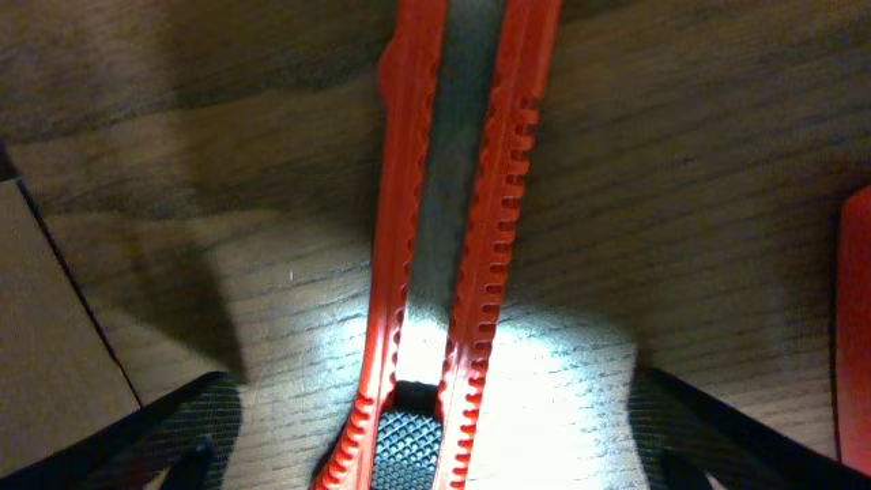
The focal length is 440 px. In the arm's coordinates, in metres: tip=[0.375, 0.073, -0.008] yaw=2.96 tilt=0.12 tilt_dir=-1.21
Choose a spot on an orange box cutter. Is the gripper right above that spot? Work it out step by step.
Orange box cutter: at (413, 53)
Spot straight below the gripper: (430, 405)
Error right in the image ≈ -0.004 m
Error up in the image ≈ 0.069 m
Image right, in the arm's axes = (cos(yaw), sin(yaw)) = (cos(2.96), sin(2.96)) = (-0.984, 0.181)
Image up, in the arm's axes = (-sin(yaw), cos(yaw)) = (-0.181, -0.984)
Move = error right × image right + error up × image up = -0.004 × (-0.984, 0.181) + 0.069 × (-0.181, -0.984) = (-0.009, -0.069) m
New position = tip + move = (0.375, 0.073) + (-0.009, -0.069) = (0.366, 0.004) m
Distance to move = √((-0.009)² + (-0.069)²) = 0.070 m
Lined up (within 0.02 m)? 0.070 ≥ 0.02, so no
